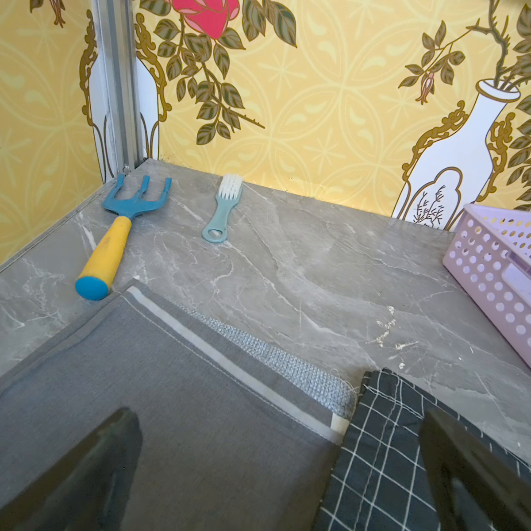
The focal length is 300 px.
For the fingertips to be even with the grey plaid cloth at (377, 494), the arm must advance 3.2 cm.
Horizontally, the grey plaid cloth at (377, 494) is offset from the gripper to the right.
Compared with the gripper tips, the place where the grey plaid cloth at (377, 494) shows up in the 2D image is lower.
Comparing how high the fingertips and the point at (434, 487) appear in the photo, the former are higher.
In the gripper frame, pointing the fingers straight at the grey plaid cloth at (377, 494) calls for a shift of 5.9 cm right and 10.2 cm down.
